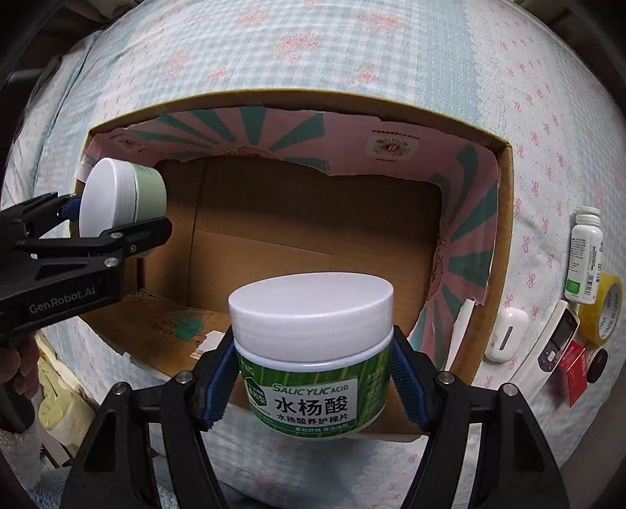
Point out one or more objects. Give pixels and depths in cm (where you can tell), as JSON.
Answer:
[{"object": "black cap", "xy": [596, 364]}, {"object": "box", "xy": [504, 218]}, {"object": "white remote", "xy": [555, 337]}, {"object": "pill bottle", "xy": [584, 254]}, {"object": "white case", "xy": [506, 333], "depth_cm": 17.9}, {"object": "red packet", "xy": [576, 370]}]

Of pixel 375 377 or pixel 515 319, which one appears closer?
pixel 375 377

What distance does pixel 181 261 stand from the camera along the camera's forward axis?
200 millimetres

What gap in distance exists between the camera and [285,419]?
0.08 m

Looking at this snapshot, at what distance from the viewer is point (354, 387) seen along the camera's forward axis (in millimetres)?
75

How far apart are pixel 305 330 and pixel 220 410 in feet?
0.15

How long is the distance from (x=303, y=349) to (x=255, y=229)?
0.13 m

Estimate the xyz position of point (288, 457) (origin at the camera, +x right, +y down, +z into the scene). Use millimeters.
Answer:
(-30, 238, 218)

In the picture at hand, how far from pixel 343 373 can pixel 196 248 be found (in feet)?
0.58

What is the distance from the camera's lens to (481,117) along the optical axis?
15.6 centimetres

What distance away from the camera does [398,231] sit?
178 millimetres

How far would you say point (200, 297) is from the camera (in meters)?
0.20

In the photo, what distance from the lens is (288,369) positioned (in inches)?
2.81

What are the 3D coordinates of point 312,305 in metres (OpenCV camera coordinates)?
(0.000, 0.015, 0.078)

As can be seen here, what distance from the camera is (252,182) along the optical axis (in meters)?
0.18

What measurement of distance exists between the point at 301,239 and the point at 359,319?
117mm

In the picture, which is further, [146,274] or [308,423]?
[146,274]
